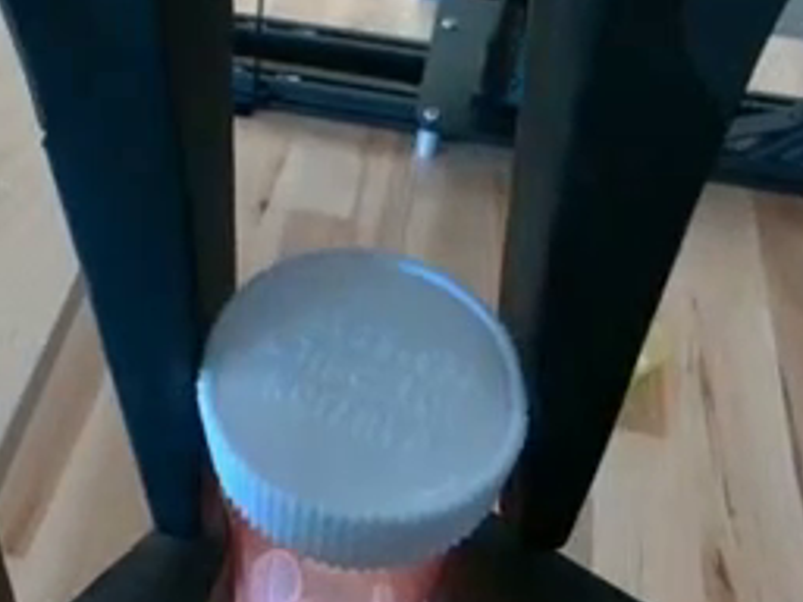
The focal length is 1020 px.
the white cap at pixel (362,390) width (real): 2.5 centimetres
